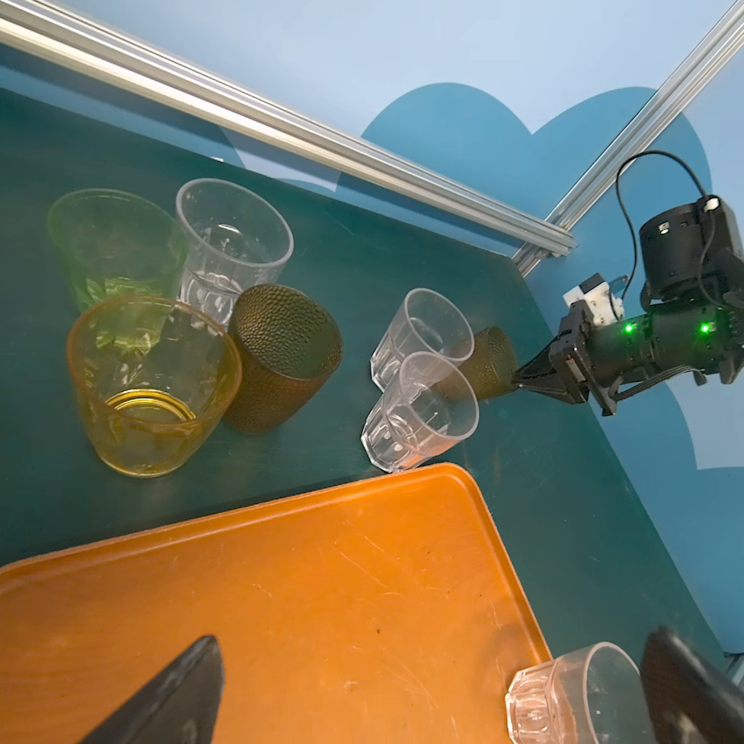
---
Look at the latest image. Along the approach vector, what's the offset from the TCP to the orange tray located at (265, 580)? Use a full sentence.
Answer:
Counting only the direction the gripper points, the orange tray located at (265, 580) is ahead of the jaw tips by 15.0 cm.
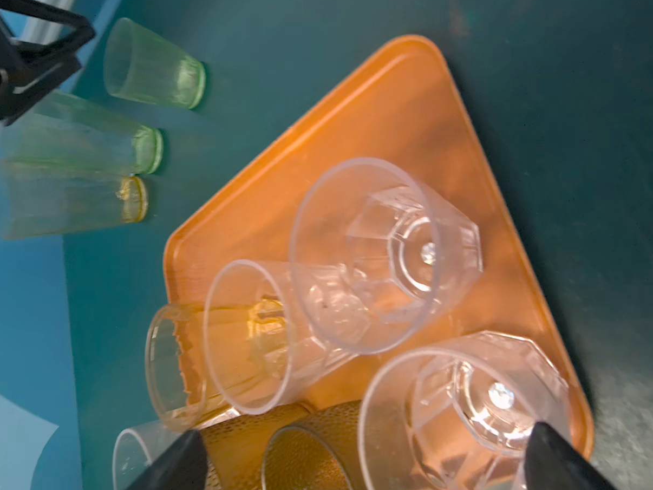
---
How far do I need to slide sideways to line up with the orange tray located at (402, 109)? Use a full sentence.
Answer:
I need to move sideways to line up with the orange tray located at (402, 109), and the move is 3.6 cm right.
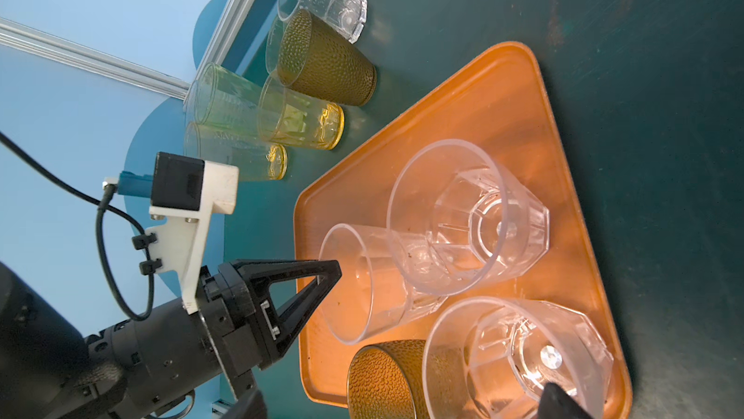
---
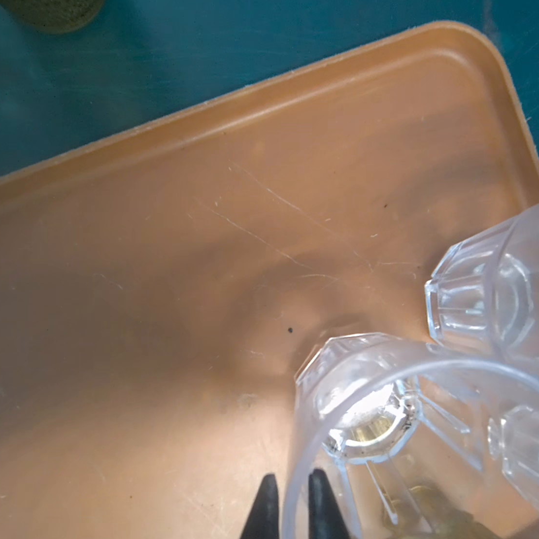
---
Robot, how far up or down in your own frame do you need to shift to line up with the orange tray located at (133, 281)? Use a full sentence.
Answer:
To line the gripper up with the orange tray located at (133, 281) in its own frame, it must move 2.3 cm up.
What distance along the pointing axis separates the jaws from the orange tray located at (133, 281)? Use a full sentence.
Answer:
The approach-axis offset between the TCP and the orange tray located at (133, 281) is 8.7 cm.
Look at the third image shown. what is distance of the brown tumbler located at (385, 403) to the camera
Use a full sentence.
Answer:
Measured from the camera, the brown tumbler located at (385, 403) is 22.7 cm away.
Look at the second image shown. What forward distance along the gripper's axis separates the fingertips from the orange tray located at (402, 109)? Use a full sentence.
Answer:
The fingertips would draw even with the orange tray located at (402, 109) after a forward move of 21.1 cm.
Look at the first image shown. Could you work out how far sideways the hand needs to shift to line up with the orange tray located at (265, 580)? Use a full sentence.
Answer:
To line the gripper up with the orange tray located at (265, 580), it needs to move 11.4 cm left.
